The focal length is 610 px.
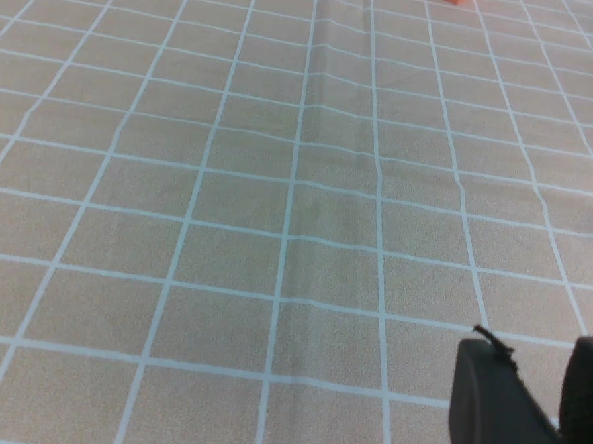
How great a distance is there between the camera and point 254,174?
0.328 metres

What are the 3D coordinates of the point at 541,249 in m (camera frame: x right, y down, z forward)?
(0.131, 0.015, 0.325)

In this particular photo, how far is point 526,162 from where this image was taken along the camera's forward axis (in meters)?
0.383

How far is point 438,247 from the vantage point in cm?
31.2

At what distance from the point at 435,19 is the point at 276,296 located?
1.131 feet

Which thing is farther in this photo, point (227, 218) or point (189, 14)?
point (189, 14)

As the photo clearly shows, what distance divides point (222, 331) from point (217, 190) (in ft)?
0.290

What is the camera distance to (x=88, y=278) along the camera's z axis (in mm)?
258

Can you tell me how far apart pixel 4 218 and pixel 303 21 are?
0.283 meters

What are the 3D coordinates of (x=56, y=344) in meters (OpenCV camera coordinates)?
(-0.092, 0.047, 0.233)

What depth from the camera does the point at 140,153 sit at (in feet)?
1.060

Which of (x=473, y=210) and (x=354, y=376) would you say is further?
(x=473, y=210)

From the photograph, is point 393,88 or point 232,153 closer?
point 232,153

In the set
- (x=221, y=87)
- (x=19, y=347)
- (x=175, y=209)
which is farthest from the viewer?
(x=221, y=87)

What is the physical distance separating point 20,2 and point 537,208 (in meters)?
0.360

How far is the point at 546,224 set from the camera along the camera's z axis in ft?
1.120

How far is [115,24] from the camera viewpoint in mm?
416

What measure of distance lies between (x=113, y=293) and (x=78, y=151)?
98mm

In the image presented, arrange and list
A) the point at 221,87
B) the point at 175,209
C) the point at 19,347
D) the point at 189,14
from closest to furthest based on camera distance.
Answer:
the point at 19,347 < the point at 175,209 < the point at 221,87 < the point at 189,14

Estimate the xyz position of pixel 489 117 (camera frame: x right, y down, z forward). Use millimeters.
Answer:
(131, -71, 414)

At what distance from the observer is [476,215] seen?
1.103 ft

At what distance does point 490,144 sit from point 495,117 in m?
0.034

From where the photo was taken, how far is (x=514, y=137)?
0.401 m
